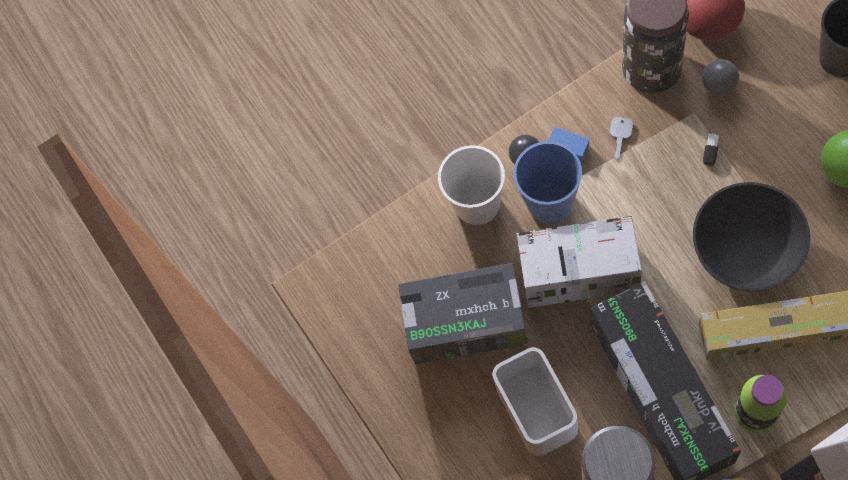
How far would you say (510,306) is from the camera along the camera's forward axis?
149.4cm

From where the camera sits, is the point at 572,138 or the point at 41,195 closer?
the point at 572,138

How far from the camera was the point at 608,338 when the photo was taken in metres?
1.460

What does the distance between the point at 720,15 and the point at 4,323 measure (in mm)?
1317

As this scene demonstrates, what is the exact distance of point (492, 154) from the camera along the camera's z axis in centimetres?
153.1

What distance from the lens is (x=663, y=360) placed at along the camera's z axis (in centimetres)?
144.5

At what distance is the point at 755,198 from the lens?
1.538 metres

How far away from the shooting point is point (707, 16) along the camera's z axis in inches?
62.33

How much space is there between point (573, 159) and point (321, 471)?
454 millimetres

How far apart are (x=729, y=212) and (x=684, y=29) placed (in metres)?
0.213

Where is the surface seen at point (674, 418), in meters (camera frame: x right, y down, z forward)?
(0.260, 0.185, 1.423)

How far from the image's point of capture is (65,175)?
111.5 cm

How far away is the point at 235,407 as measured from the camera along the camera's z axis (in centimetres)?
107.7

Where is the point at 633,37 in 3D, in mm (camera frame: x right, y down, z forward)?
(232, -224, 1516)

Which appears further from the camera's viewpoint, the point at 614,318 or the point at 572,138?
the point at 572,138

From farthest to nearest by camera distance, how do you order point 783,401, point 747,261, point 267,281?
point 267,281 → point 747,261 → point 783,401

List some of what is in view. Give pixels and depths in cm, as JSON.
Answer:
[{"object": "key", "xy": [620, 132], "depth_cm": 160.8}, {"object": "plug", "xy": [711, 150], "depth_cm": 157.8}]

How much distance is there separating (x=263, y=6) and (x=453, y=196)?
0.974m
